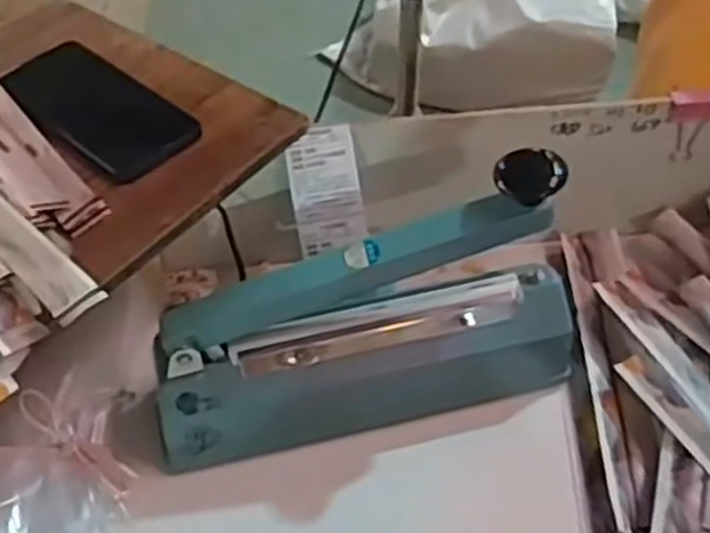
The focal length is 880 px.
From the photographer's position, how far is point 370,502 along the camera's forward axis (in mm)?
612

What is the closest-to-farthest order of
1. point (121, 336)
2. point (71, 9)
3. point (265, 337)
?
point (265, 337) < point (121, 336) < point (71, 9)

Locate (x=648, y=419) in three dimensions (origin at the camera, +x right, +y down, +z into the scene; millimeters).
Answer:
(214, 111, 654)

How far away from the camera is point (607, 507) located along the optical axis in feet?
2.004

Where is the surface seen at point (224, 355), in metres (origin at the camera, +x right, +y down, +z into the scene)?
(-0.090, 0.061, 0.601)

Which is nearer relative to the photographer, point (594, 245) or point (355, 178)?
point (355, 178)

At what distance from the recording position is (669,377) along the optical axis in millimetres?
649

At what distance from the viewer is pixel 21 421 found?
623 mm

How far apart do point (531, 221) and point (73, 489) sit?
355mm

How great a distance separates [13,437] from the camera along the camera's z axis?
62.3 cm

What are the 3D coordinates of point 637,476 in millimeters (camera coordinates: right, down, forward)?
(198, 148, 631)

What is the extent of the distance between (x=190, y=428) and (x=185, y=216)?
146 mm

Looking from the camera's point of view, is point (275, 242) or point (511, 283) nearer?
point (511, 283)

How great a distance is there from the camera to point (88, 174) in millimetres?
611

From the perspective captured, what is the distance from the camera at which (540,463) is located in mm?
645

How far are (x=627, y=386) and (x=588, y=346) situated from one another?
50 millimetres

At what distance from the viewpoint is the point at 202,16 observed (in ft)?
6.834

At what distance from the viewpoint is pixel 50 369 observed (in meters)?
0.643

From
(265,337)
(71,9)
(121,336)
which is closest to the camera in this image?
(265,337)

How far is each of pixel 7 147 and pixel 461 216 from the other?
12.55 inches

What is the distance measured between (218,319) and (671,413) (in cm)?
32.5

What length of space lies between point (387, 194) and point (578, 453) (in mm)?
245

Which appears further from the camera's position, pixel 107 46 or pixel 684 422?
pixel 107 46
